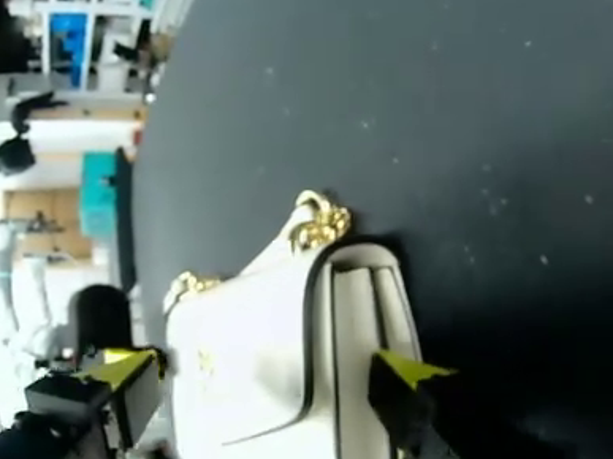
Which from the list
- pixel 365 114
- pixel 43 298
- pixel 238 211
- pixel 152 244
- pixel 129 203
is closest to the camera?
pixel 365 114

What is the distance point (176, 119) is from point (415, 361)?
419mm

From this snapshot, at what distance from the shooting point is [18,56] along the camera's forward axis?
7.470 feet

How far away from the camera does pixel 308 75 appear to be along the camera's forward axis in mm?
174

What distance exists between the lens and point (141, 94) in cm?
313.7

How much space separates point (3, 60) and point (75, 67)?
1099mm

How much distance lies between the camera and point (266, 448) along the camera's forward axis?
4.40 inches

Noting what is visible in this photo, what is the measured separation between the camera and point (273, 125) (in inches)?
8.09

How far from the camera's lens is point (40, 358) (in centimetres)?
26.4

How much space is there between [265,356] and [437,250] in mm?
72

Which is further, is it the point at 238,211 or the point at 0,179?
the point at 0,179

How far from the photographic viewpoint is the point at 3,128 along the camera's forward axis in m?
2.358

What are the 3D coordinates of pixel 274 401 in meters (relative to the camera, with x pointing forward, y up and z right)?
(0.105, -0.059, -0.010)

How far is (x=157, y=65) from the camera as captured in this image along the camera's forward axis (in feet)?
5.639

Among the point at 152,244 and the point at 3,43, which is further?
the point at 3,43

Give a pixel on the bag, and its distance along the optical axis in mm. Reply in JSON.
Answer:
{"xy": [263, 421], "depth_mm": 109}

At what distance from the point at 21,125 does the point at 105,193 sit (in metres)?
2.311

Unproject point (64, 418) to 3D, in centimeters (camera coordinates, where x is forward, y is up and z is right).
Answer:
(5.4, -4.5, -5.4)
